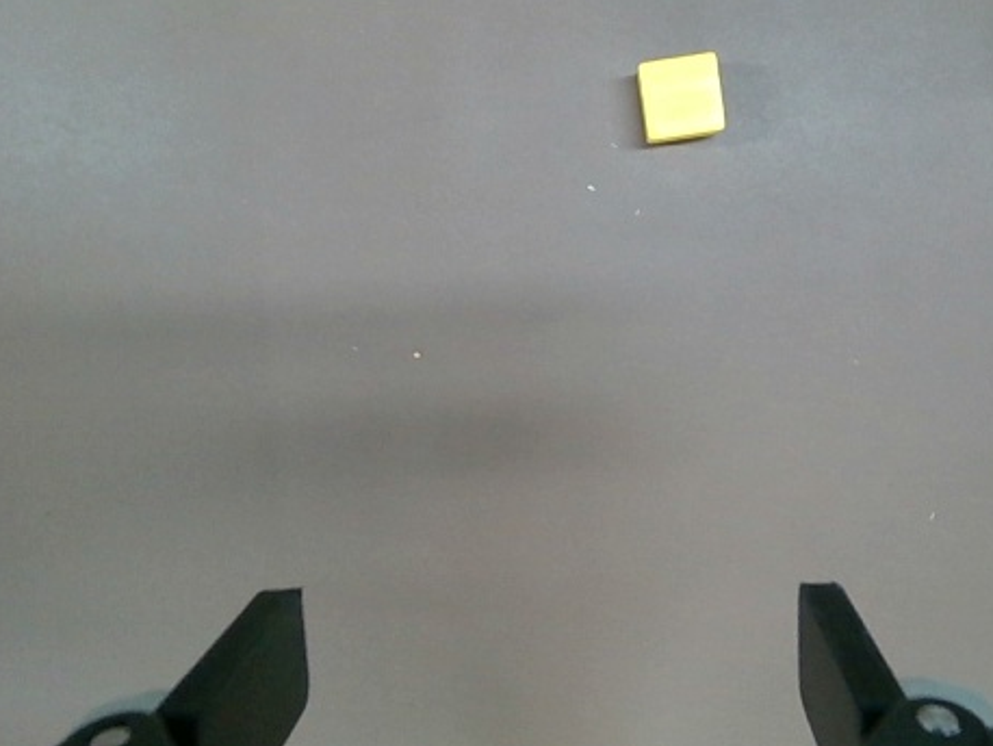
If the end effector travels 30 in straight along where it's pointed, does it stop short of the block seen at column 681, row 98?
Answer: no
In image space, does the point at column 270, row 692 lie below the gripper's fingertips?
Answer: yes
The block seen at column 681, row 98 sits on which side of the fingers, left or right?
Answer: right
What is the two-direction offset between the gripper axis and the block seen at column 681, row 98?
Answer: right 2.4 in and up 5.6 in
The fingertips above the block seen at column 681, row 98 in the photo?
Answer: no
